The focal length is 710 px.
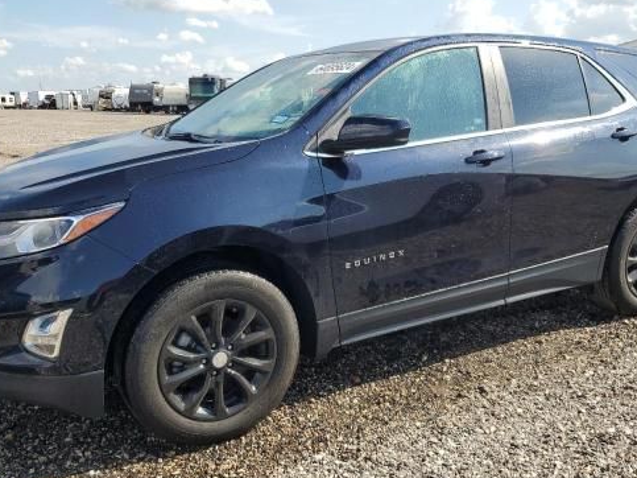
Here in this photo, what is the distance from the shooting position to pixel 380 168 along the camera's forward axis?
136 inches

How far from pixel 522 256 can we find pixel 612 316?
1238mm

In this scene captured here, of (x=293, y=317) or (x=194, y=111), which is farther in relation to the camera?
(x=194, y=111)

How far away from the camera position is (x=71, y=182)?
117 inches

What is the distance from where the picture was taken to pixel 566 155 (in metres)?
4.12

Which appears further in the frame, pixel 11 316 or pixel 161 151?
pixel 161 151

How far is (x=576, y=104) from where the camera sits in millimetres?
4338

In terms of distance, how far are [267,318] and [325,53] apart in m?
1.82

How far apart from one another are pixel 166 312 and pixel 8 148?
1917 cm

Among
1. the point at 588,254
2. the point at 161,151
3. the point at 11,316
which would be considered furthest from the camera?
the point at 588,254

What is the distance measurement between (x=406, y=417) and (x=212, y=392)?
0.96m

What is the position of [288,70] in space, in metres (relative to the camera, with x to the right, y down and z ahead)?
(-0.18, -1.02, 4.29)

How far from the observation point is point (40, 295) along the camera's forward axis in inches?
110

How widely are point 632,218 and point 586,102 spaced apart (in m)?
0.81

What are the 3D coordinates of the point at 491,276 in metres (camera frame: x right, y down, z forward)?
(0.95, 0.21, 3.92)

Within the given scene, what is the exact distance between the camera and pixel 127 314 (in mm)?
3011

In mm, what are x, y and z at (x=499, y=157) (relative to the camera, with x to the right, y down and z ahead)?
(979, -440, 3842)

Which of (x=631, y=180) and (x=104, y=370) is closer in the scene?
(x=104, y=370)

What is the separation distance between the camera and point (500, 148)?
3.87 meters

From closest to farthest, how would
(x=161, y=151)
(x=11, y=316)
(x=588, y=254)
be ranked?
1. (x=11, y=316)
2. (x=161, y=151)
3. (x=588, y=254)

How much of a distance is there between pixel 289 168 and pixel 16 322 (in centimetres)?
132

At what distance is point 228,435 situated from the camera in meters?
3.22

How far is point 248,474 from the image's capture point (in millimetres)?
3004
